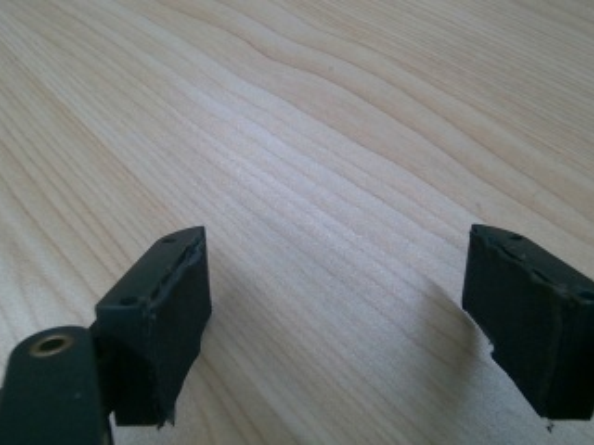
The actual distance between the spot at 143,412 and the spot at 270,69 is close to 0.13 m.
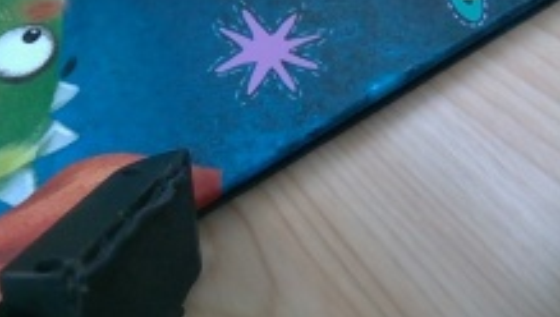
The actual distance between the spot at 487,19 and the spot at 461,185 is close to 0.04 m.
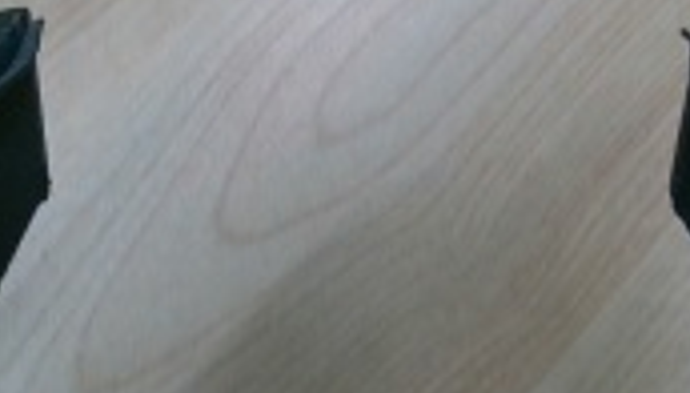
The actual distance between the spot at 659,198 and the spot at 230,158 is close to 0.06 m.
